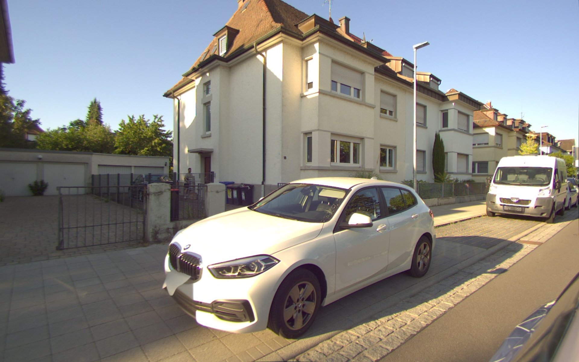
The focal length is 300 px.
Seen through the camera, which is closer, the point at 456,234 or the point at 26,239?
the point at 26,239

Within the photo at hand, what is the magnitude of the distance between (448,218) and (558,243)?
3419 millimetres

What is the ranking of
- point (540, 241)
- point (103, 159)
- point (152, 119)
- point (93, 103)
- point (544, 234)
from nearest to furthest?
point (540, 241) < point (544, 234) < point (103, 159) < point (152, 119) < point (93, 103)

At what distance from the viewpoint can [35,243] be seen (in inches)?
239

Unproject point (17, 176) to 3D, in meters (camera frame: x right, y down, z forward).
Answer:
(-16.59, -0.04, 18.52)

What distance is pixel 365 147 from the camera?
14399 millimetres

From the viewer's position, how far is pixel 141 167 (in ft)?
76.4

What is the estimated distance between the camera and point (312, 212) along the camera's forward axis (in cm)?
491

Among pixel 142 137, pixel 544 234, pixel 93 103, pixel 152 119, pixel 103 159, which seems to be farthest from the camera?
pixel 93 103

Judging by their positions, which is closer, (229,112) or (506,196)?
(506,196)

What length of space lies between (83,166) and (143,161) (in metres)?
3.91

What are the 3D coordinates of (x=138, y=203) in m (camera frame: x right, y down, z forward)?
(-2.98, 0.50, 6.05)

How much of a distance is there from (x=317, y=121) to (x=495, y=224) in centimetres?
717

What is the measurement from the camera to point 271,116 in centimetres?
1280

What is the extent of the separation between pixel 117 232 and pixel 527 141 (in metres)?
50.1

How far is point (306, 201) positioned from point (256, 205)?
3.32 feet

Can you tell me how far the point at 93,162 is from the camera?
826 inches

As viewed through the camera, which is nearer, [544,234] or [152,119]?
[544,234]

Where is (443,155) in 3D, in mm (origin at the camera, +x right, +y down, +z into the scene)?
(10864, -1443, 20621)

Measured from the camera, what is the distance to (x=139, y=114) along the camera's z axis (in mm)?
34206

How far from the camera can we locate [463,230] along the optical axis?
865cm

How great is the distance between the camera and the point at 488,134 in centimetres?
3240

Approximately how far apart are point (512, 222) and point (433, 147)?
1233cm
